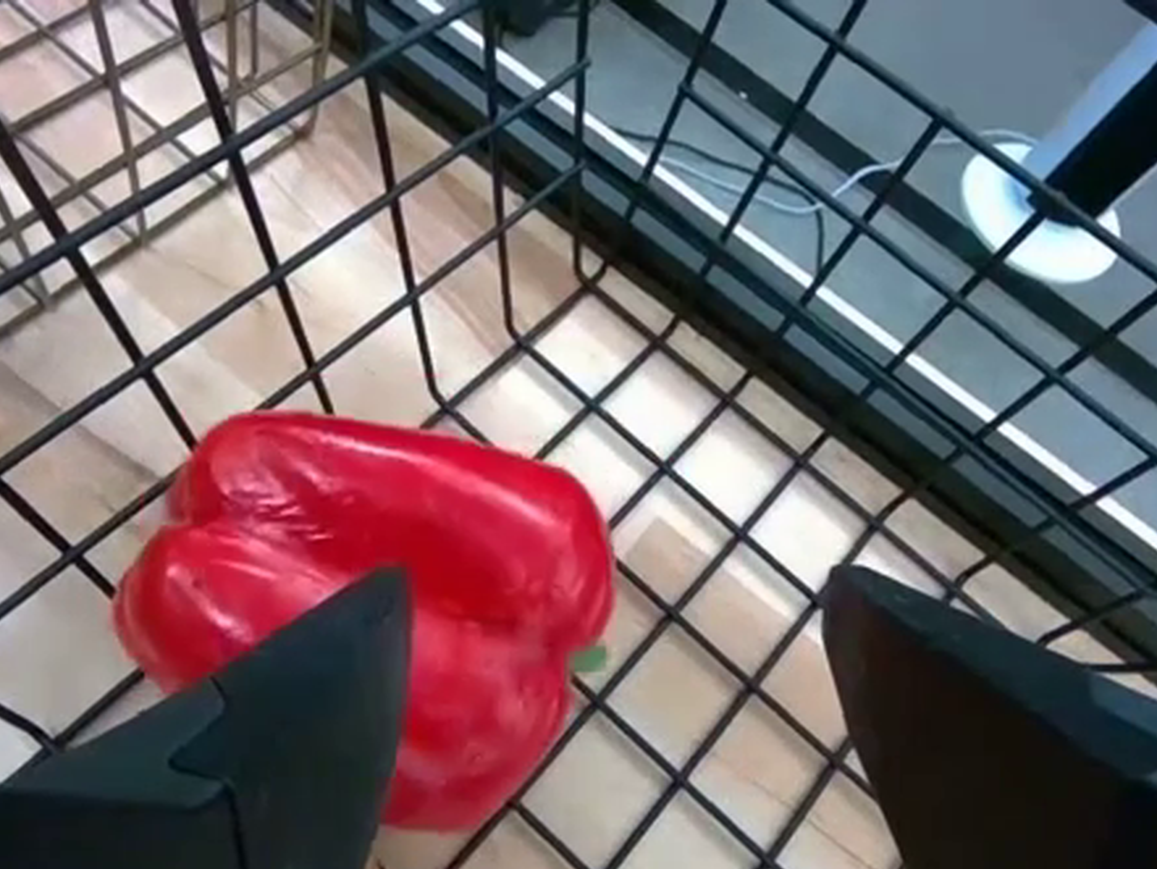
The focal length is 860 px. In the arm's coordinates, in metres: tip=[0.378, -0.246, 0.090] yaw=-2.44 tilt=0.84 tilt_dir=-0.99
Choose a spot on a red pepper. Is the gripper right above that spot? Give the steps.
Red pepper: at (473, 565)
Spot straight below the gripper: (589, 686)
Error right in the image ≈ -0.020 m
Error up in the image ≈ 0.015 m
Image right, in the arm's axes = (cos(yaw), sin(yaw)) = (cos(-2.44), sin(-2.44)) = (-0.764, -0.645)
Image up, in the arm's axes = (-sin(yaw), cos(yaw)) = (0.645, -0.764)
Move = error right × image right + error up × image up = -0.020 × (-0.764, -0.645) + 0.015 × (0.645, -0.764) = (0.025, 0.001) m
Target = tip + move = (0.378, -0.246) + (0.025, 0.001) = (0.403, -0.245) m
Distance to move = √(0.025² + 0.001²) = 0.025 m
Lined up (within 0.02 m)? 0.025 ≥ 0.02, so no
